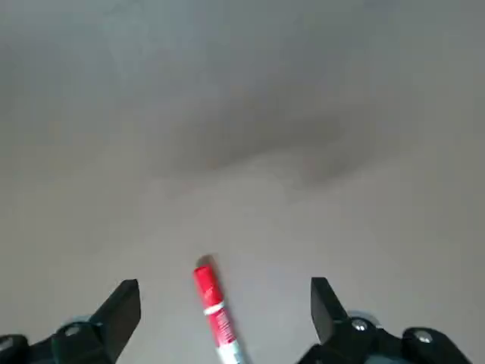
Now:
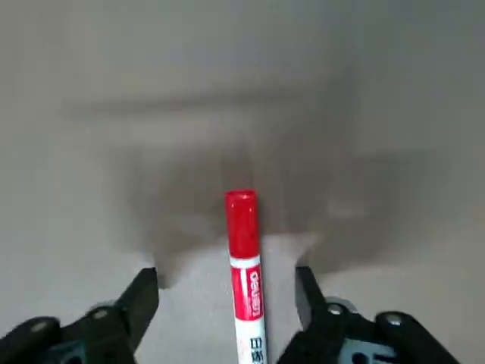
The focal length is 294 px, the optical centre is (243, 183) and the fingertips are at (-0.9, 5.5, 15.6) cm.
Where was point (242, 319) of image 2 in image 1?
[218, 346]
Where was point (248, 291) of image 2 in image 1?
[218, 327]
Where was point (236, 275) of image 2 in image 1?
[209, 316]
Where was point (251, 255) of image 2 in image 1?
[216, 303]
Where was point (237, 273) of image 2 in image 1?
[209, 314]
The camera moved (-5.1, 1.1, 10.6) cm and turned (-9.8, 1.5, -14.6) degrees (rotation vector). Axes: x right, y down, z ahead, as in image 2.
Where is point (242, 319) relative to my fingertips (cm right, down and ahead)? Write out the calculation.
Same point in image 1: (218, 346)
Lens distortion: small
Corrected for the turn = (218, 346) rotated by (9.8, -1.5, 14.6) degrees = (181, 275)
Parallax in x = 181 - 242 = -61 px
Pixels from centre = 181 - 243 = -62 px
Depth = (focal length · move right - pixels from centre · move ahead) / parallax = (294 · (-5.1) - (-62) · 10.6) / (-61) = (-1499.4 - (-657.2)) / (-61) = -842.2 / (-61) = 13.8 cm
Right of the camera = (x - centre x) · depth / focal length = (242 - 243) · 13.8 / 294 = 0.0 cm
Down from the camera = (y - centre y) · depth / focal length = (319 - 183) · 13.8 / 294 = 6.4 cm
From the fingertips = (right, down, depth) - fingertips = (0.0, 6.4, 13.8) - (-0.9, 5.5, 15.6) = (0.9, 0.9, -1.8) cm
Between the fingers? yes
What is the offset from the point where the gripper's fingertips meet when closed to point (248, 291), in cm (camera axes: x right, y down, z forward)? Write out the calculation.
Same point in image 1: (218, 327)
Lens distortion: small
Corrected for the turn = (218, 327) rotated by (9.8, -1.5, 14.6) degrees = (185, 259)
Parallax in x = 185 - 248 = -63 px
Pixels from centre = 185 - 243 = -58 px
Depth = (focal length · move right - pixels from centre · move ahead) / parallax = (294 · (-5.1) - (-58) · 10.6) / (-63) = (-1499.4 - (-614.8)) / (-63) = -884.6 / (-63) = 14.0 cm
Right of the camera = (x - centre x) · depth / focal length = (248 - 243) · 14.0 / 294 = 0.2 cm
Down from the camera = (y - centre y) · depth / focal length = (291 - 183) · 14.0 / 294 = 5.1 cm
From the fingertips = (right, down, depth) - fingertips = (0.2, 5.1, 14.0) - (-0.9, 5.5, 15.6) = (1.1, -0.4, -1.6) cm
Between the fingers? yes
